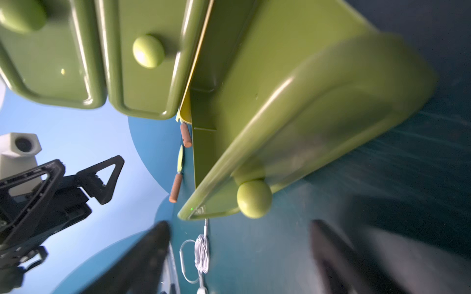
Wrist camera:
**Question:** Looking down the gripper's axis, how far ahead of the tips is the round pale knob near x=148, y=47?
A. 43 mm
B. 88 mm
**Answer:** B. 88 mm

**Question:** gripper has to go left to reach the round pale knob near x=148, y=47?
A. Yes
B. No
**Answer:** A. Yes

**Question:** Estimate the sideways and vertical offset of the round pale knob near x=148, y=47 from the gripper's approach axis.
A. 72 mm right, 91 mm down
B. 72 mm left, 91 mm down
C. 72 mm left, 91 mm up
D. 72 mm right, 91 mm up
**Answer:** C. 72 mm left, 91 mm up

